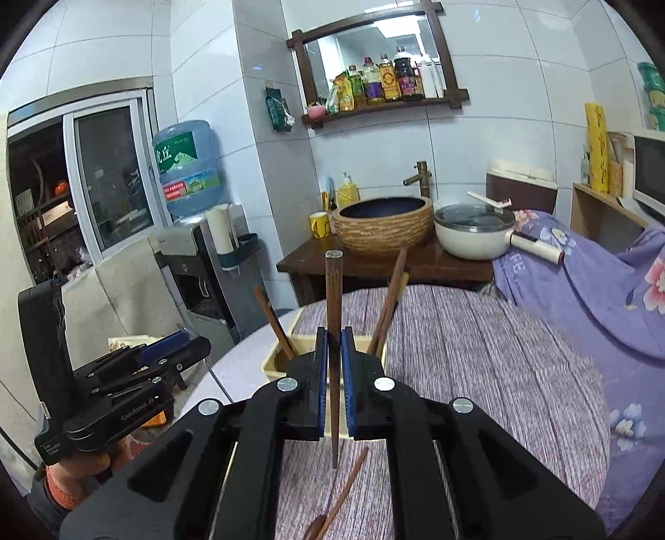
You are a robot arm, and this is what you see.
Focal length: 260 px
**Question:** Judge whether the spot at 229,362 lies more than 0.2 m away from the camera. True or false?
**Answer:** true

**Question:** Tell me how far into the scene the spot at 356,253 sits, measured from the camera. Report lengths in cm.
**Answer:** 92.7 cm

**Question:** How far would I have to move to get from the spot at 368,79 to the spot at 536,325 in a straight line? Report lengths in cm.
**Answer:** 106.1 cm

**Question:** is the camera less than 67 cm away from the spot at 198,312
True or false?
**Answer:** false

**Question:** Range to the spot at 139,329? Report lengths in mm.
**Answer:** 873 mm

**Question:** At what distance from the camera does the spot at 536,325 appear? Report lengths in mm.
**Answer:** 403 mm

